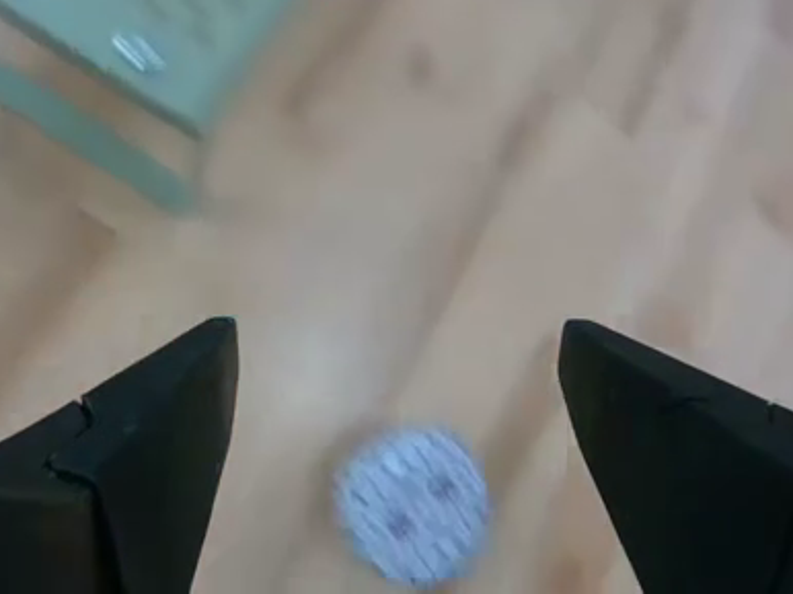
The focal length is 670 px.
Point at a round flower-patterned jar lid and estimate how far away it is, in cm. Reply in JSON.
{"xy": [411, 490], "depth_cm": 26.7}
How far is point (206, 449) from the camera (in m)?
0.089
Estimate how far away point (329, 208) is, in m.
0.328
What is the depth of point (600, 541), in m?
0.324
